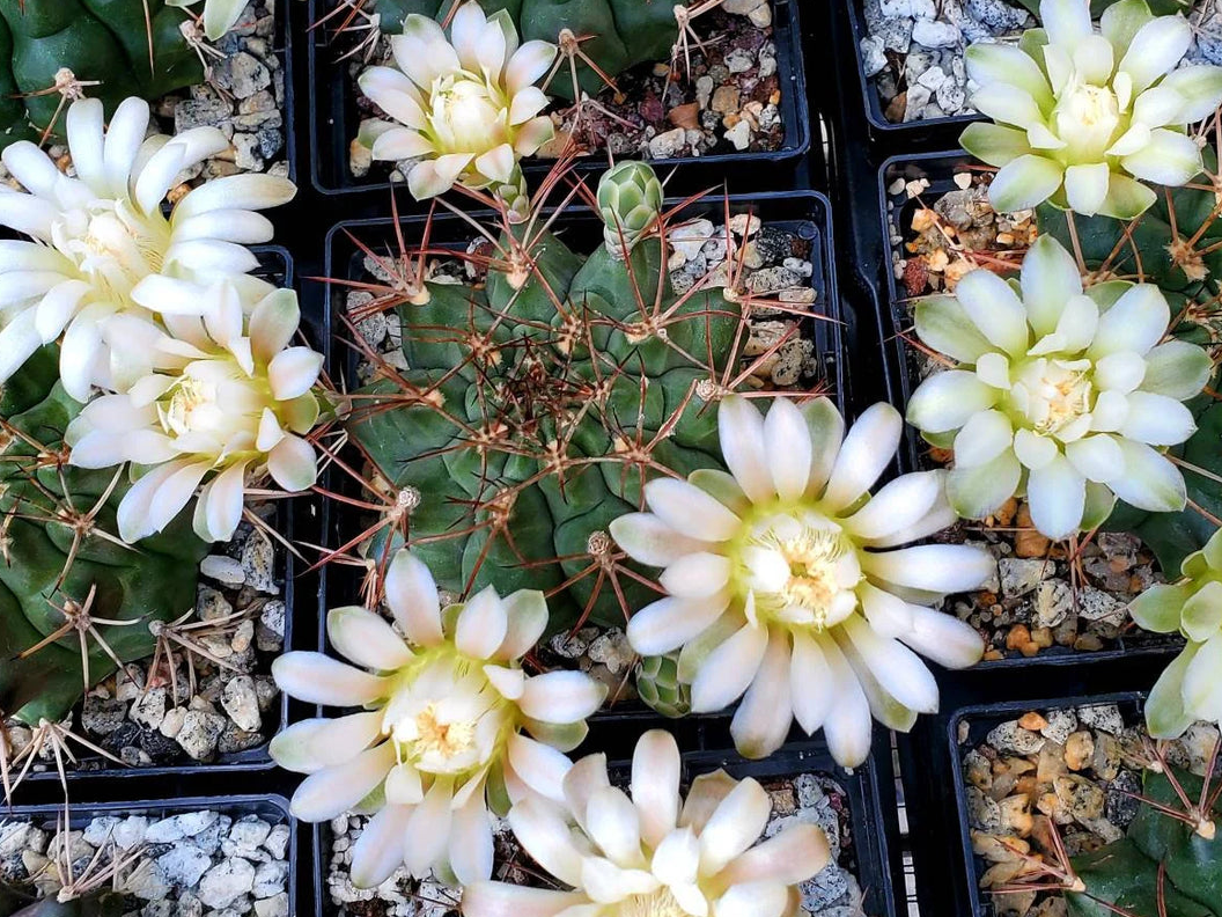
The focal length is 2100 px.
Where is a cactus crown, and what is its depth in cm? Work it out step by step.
Position in the image: (546, 397)
Edges: (380, 562), (681, 210)
Apparent span = √((681 − 380)² + (562 − 210)²) = 463 px
Actual span ≈ 6.8 cm
Depth = focal length × actual span / apparent span = 2100 × 6.8 / 463 = 30.8 cm
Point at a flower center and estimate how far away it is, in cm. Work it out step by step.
Position in the image: (801, 570)
Edges: (749, 532), (854, 610)
Apparent span = √((854 − 749)² + (610 − 532)²) = 131 px
Actual span ≈ 1.8 cm
Depth = focal length × actual span / apparent span = 2100 × 1.8 / 131 = 28.9 cm
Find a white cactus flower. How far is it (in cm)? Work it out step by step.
Position in the image: (802, 578)
Edges: (722, 401), (903, 728)
Apparent span = √((903 − 722)² + (728 − 401)²) = 374 px
Actual span ≈ 5.1 cm
Depth = focal length × actual span / apparent span = 2100 × 5.1 / 374 = 28.6 cm
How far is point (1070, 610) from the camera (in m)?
0.35
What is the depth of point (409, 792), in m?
0.28
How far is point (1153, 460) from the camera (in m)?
0.28
